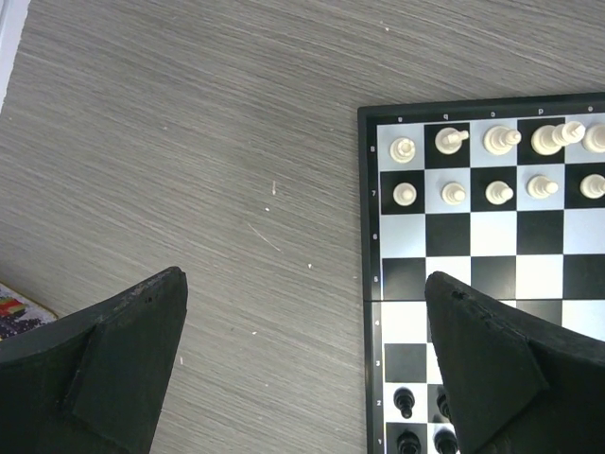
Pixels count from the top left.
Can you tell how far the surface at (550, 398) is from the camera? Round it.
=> ~7 cm.
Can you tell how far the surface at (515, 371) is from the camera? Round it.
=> ~8 cm.
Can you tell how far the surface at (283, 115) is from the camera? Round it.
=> ~31 cm.
